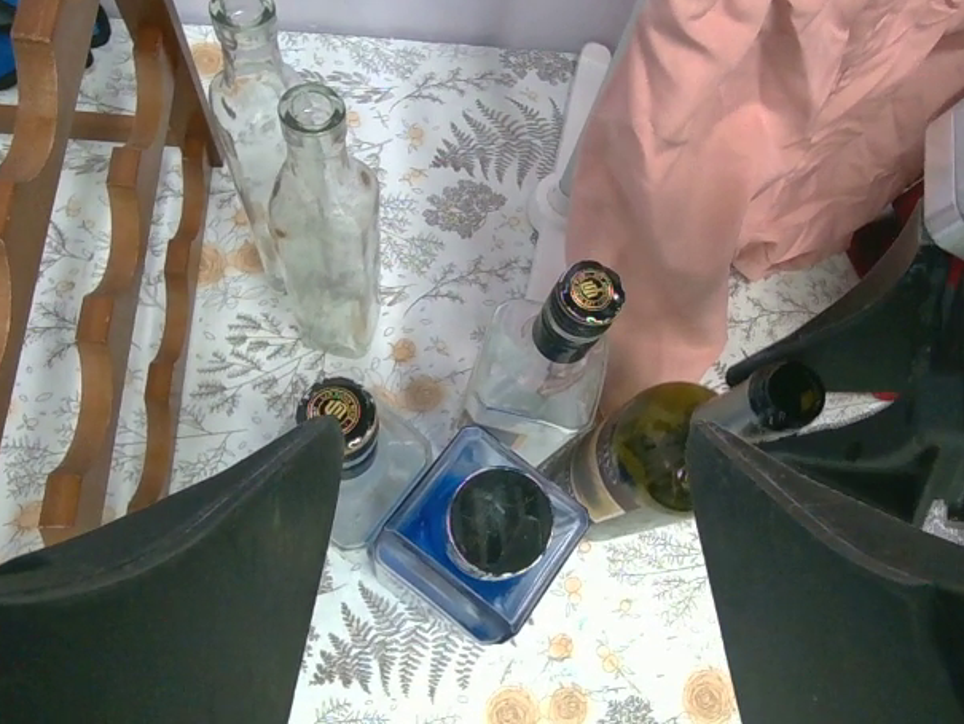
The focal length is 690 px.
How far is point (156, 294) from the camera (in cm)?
52.2
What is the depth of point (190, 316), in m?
0.516
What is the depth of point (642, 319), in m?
0.421
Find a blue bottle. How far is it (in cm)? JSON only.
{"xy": [480, 536], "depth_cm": 20.7}
